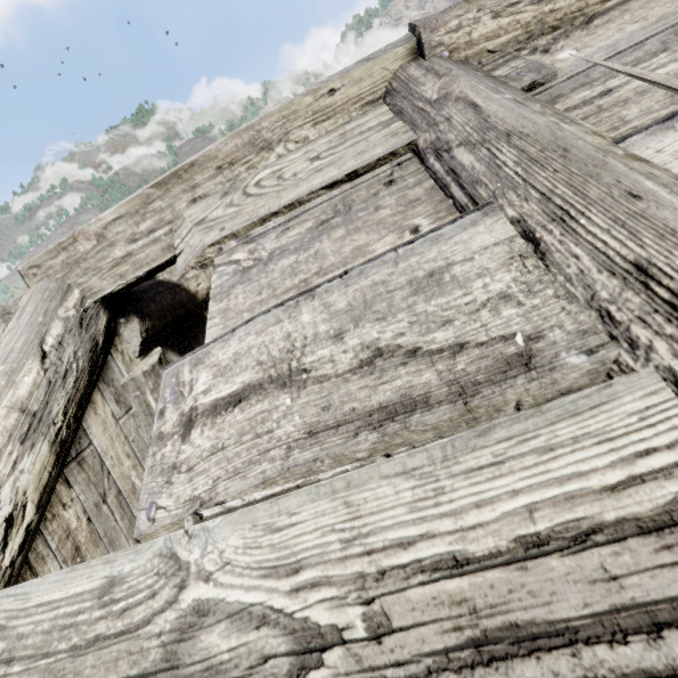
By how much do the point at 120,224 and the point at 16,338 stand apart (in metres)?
0.81

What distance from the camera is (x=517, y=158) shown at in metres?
1.15

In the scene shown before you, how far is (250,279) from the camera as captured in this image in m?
1.57

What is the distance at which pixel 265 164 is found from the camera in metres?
2.14

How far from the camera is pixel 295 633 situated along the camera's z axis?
0.77 meters

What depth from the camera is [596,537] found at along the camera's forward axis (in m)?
0.66

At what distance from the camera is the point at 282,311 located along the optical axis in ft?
4.27

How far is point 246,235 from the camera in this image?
1805 millimetres

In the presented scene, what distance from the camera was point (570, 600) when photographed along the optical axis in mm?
641

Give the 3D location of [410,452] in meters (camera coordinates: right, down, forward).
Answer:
(0.13, 0.22, 0.86)

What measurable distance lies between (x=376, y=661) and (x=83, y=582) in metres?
0.77

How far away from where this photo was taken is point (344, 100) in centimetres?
201

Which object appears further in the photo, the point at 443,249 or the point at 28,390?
the point at 28,390

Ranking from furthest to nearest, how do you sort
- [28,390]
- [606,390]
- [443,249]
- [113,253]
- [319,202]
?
[113,253]
[28,390]
[319,202]
[443,249]
[606,390]

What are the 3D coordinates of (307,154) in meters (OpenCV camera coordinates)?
(-0.15, -0.90, 1.98)

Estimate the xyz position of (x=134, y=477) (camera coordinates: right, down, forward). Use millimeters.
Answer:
(-1189, 795, 2463)

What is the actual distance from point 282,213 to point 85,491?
1690mm

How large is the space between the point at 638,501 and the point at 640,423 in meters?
0.12

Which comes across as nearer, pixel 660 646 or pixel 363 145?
pixel 660 646

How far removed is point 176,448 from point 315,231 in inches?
35.2

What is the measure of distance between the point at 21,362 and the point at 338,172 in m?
1.79

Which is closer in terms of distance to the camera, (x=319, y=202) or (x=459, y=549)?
(x=459, y=549)

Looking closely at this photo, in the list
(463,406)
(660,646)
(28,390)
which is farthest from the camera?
(28,390)
